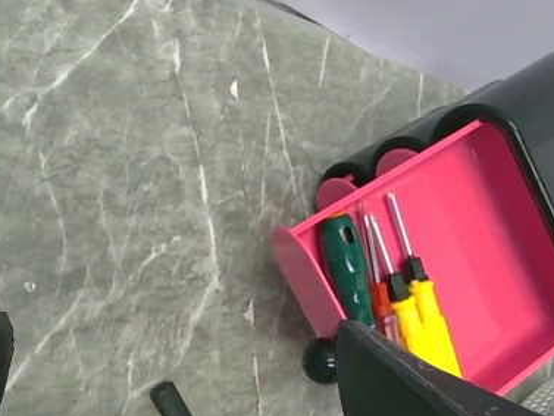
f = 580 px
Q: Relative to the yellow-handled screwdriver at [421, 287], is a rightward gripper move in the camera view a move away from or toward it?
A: toward
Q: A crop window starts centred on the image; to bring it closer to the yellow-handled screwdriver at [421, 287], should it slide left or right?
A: right
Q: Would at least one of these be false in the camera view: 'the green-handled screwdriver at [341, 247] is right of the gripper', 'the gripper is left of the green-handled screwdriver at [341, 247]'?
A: no
